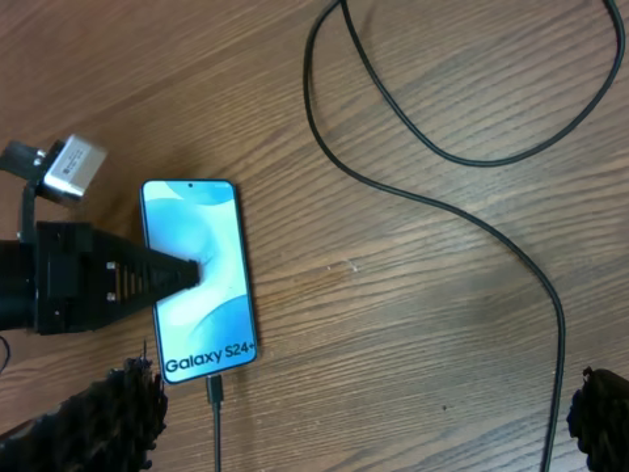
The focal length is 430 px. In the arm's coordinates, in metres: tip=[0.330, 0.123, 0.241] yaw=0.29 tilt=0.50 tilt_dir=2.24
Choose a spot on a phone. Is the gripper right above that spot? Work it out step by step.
Phone: at (189, 207)
Going straight down, the gripper lands at: (443, 287)
Error right in the image ~ -0.210 m
Error up in the image ~ 0.065 m
Image right, in the arm's axes = (cos(yaw), sin(yaw)) = (cos(0.29), sin(0.29)) = (0.958, 0.286)
Image up, in the arm's axes = (-sin(yaw), cos(yaw)) = (-0.286, 0.958)
Move = error right * image right + error up * image up = -0.210 * (0.958, 0.286) + 0.065 * (-0.286, 0.958) = (-0.220, 0.002) m
New position = tip + move = (0.330, 0.123) + (-0.220, 0.002) = (0.110, 0.125) m
Distance to move = sqrt((-0.220)**2 + 0.002**2) = 0.220 m
Lined up (within 0.02 m)? 0.220 >= 0.02, so no
